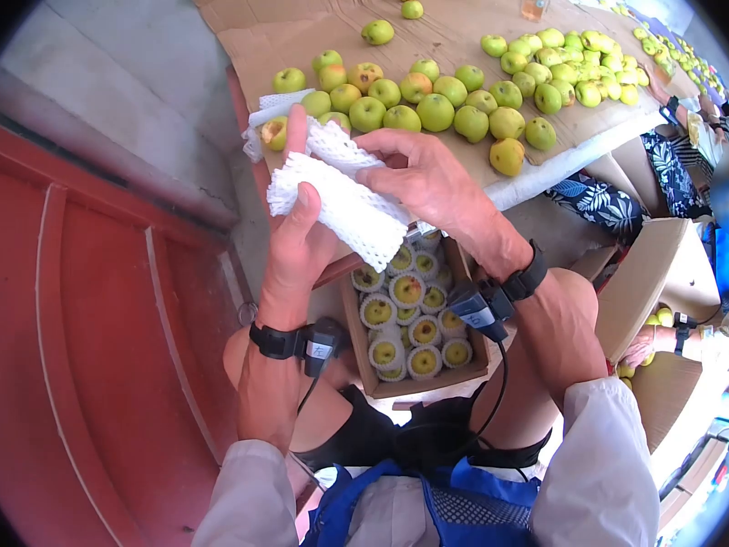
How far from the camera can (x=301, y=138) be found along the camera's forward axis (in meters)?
0.222

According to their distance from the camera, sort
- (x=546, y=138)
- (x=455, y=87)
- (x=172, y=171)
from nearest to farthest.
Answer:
1. (x=546, y=138)
2. (x=455, y=87)
3. (x=172, y=171)

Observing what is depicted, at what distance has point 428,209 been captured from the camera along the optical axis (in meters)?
0.219

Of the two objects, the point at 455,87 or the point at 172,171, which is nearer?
the point at 455,87

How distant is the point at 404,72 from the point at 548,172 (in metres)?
0.357

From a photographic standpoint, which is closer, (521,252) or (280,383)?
(521,252)

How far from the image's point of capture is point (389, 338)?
0.622 meters

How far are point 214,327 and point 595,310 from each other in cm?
80.9

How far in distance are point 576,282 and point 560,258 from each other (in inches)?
22.63

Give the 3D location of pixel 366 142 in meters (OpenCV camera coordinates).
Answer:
(0.002, -0.128, 0.252)

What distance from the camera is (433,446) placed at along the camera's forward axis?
0.392m

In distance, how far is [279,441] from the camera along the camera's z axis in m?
0.314

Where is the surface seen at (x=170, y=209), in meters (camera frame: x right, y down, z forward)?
(-0.564, -0.192, 0.656)

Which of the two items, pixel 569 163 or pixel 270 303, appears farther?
pixel 569 163

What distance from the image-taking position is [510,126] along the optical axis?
14.48 inches

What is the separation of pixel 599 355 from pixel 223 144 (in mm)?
1227

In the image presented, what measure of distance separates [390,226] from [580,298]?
0.833 feet

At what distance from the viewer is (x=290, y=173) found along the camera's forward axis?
0.208 metres

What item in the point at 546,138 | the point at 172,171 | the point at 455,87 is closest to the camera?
the point at 546,138

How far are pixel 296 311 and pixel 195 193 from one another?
0.630 metres

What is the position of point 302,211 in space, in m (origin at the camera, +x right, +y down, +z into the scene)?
(-0.048, -0.049, 0.210)

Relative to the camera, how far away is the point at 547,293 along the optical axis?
22.0cm

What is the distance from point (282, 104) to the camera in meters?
0.477
